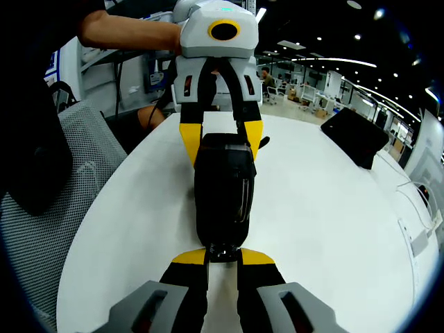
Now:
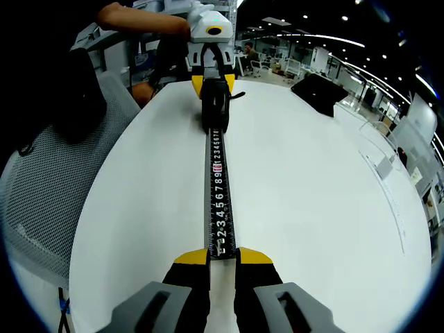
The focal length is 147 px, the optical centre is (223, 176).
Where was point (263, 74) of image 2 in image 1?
[279, 101]
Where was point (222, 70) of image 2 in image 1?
[239, 112]
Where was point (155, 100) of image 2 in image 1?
[148, 141]
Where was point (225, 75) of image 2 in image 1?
[246, 124]
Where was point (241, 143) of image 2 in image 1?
hidden
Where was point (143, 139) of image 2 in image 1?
[113, 226]
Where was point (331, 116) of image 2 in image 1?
[369, 168]
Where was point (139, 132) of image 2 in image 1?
[110, 209]
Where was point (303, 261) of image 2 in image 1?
out of view
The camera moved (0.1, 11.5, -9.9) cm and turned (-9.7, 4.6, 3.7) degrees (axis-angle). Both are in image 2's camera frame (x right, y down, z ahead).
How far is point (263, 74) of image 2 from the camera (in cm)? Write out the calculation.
In image 1: (279, 101)
Lens distortion: too large to triangulate
Depth by eye ≈ 349.6 cm
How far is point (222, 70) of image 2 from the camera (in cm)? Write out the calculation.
In image 1: (239, 112)
Lens distortion: too large to triangulate
Depth by eye ≈ 23.0 cm
